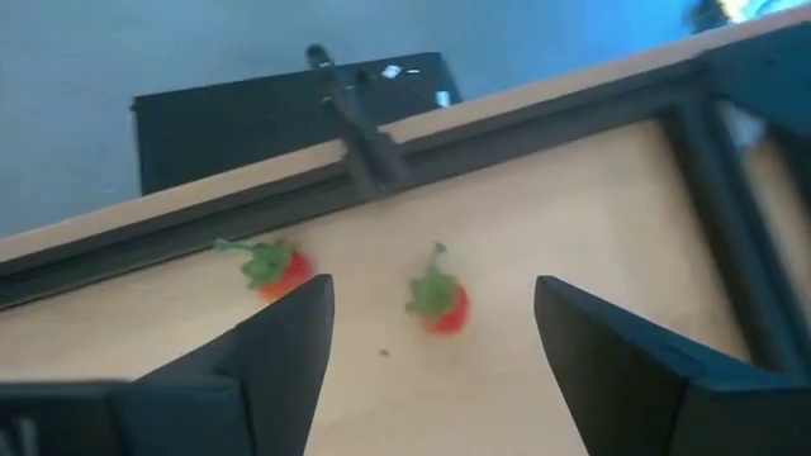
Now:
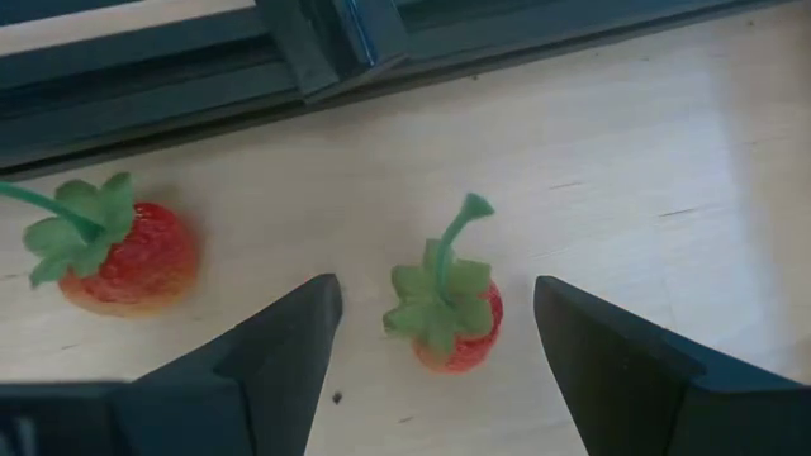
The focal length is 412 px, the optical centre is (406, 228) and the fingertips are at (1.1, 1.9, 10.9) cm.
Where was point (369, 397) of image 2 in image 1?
[403, 353]
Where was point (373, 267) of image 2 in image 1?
[400, 280]
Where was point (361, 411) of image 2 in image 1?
[400, 361]
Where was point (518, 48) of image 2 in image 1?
[474, 167]
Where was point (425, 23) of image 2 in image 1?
[427, 158]
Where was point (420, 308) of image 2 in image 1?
[422, 297]
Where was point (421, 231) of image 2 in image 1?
[423, 260]
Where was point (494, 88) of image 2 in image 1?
[464, 185]
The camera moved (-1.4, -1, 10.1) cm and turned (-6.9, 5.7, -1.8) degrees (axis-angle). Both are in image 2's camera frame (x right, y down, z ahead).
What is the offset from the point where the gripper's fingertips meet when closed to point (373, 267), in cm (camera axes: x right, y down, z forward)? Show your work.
In image 1: (400, 280)
Lens distortion: small
With the camera's turn undone = (400, 280) rotated by (6.9, -5.7, 1.8) degrees = (358, 229)
Parallax in y = 229 - 267 = -38 px
Pixels from centre = 229 - 228 = 1 px
Depth = (focal length * move down - pixels from centre * move ahead) / parallax = (412 * (-1) - 1 * 10.1) / (-38) = (-412 - 10.1) / (-38) = -422.1 / (-38) = 11.1 cm
Right of the camera = (x - centre x) * depth / focal length = (373 - 406) * 11.1 / 412 = -0.9 cm
Down from the camera = (y - centre y) * depth / focal length = (267 - 228) * 11.1 / 412 = 1.1 cm
Offset = (right, down, depth) - fingertips = (-0.9, 1.1, 11.1) - (1.1, 1.9, 10.9) = (-2.0, -0.8, 0.2) cm
Would the fingertips close on that exact spot? yes
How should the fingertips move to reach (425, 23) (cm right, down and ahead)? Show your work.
In image 1: (427, 158)
Lens distortion: small
With the camera's turn undone = (427, 158) rotated by (6.9, -5.7, 1.8) degrees = (389, 106)
Parallax in y = 106 - 23 = 83 px
Pixels from centre = 106 - 228 = -122 px
Depth = (focal length * move down - pixels from centre * move ahead) / parallax = (412 * (-1) - (-122) * 10.1) / 83 = (-412 - (-1232.2)) / 83 = 820.2 / 83 = 9.9 cm
Right of the camera = (x - centre x) * depth / focal length = (425 - 406) * 9.9 / 412 = 0.5 cm
Down from the camera = (y - centre y) * depth / focal length = (23 - 228) * 9.9 / 412 = -4.9 cm
Offset = (right, down, depth) - fingertips = (0.5, -4.9, 9.9) - (1.1, 1.9, 10.9) = (-0.6, -6.8, -1.0) cm
Would the fingertips close on that exact spot? no
